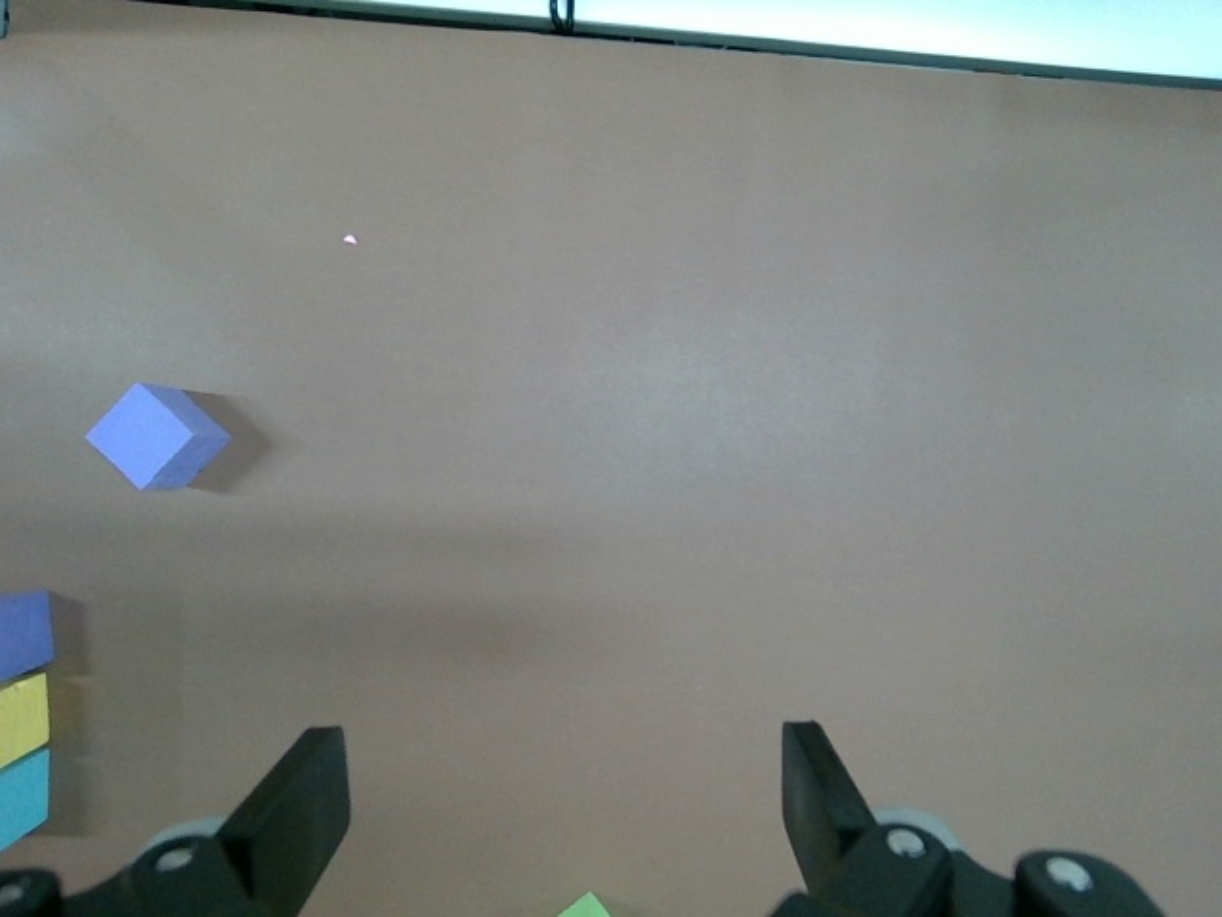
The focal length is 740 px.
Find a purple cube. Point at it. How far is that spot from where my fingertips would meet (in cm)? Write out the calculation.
Where the fingertips would meet: pixel (566, 730), depth ≈ 16.4 cm
Purple cube: pixel (159, 438), depth ≈ 55.7 cm
Ahead = object depth - fingertip depth = 55.7 - 16.4 = 39.3 cm
Right of the fingertips ≈ -33.6 cm
Down from the fingertips ≈ -7.7 cm
Straight-line distance = √(ahead² + right² + down²) = √(39.3² + (-33.6)² + (-7.7)²) = 52.3 cm
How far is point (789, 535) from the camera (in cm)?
63.7
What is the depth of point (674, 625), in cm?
63.6
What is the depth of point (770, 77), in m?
0.63
